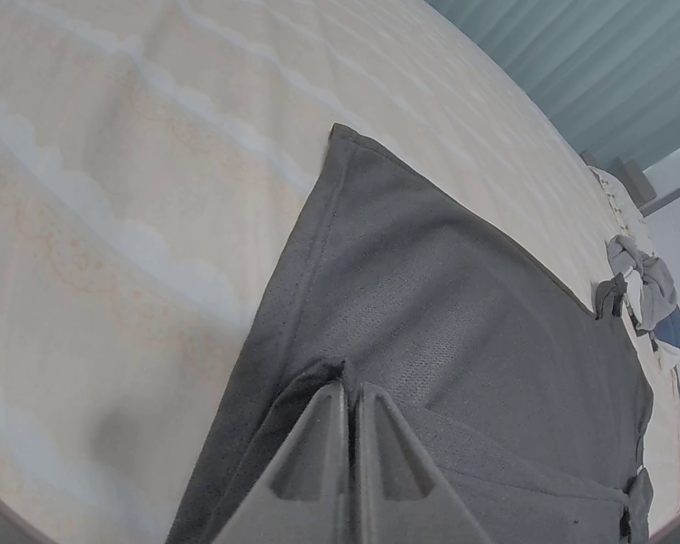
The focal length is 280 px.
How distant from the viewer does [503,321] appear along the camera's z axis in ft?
0.558

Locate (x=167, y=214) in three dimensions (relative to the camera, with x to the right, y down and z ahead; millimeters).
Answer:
(-68, -21, 100)

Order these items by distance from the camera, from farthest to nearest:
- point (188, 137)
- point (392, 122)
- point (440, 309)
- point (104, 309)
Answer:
point (392, 122)
point (440, 309)
point (188, 137)
point (104, 309)

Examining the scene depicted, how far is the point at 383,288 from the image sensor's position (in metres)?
0.131

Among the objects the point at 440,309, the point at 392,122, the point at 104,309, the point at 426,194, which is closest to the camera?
the point at 104,309

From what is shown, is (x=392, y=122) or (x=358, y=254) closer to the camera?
(x=358, y=254)

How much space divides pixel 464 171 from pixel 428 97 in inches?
4.20

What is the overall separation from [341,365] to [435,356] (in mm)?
52

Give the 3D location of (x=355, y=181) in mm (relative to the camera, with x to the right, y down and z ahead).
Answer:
(8, -50, 150)

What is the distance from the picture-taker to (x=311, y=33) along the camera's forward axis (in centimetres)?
20.5

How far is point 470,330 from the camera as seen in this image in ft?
0.495

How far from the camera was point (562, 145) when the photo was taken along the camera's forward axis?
77.8cm

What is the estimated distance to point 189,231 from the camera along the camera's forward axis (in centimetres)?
10.2

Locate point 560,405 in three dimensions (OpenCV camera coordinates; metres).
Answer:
(0.171, 0.109, 0.176)

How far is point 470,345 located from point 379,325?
62 mm

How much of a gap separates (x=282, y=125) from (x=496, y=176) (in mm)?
240

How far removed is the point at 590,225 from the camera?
477 millimetres

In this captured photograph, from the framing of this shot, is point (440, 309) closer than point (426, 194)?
Yes

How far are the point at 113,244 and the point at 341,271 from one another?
0.091m

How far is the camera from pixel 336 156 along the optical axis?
0.151 m

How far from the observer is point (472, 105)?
0.339 metres

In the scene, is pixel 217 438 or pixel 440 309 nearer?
pixel 217 438

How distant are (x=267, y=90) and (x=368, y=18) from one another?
29.2 cm
